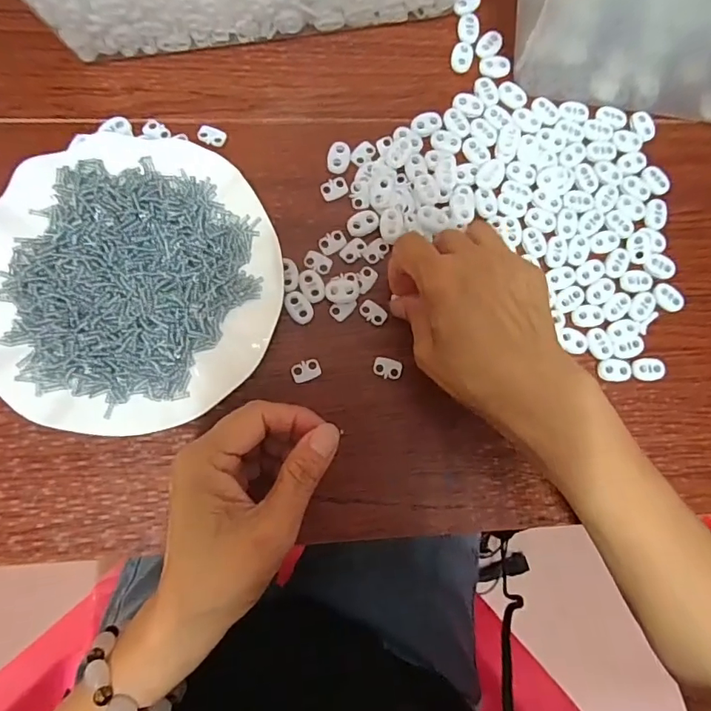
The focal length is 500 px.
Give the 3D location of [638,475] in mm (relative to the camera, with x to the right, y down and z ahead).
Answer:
(147, 62, 260)

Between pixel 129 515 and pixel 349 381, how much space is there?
0.160 metres

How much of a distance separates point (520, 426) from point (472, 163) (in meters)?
0.200

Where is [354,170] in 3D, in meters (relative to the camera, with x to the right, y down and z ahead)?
(-0.001, -0.129, 0.351)

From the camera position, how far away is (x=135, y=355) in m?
0.309

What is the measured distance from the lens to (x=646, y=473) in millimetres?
265

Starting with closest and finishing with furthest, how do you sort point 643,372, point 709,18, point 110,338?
point 110,338
point 643,372
point 709,18

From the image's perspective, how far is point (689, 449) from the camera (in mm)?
350

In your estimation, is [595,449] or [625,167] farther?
[625,167]

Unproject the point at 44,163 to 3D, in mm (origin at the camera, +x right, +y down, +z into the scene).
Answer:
(-195, -120, 314)

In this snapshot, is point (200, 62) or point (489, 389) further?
point (200, 62)

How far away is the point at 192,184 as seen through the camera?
0.323 m

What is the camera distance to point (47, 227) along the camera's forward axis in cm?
31.5

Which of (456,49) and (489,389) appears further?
(456,49)

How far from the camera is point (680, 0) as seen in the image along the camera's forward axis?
0.385 metres

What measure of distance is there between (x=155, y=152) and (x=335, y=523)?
26.8cm

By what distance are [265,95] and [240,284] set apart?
14.7 centimetres

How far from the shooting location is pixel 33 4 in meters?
0.291

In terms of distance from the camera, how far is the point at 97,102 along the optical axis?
349 mm

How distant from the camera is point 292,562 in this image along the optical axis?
481 millimetres

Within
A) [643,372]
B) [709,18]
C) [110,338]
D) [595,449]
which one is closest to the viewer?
[595,449]

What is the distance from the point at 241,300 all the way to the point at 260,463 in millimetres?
103

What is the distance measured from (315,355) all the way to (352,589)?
251mm
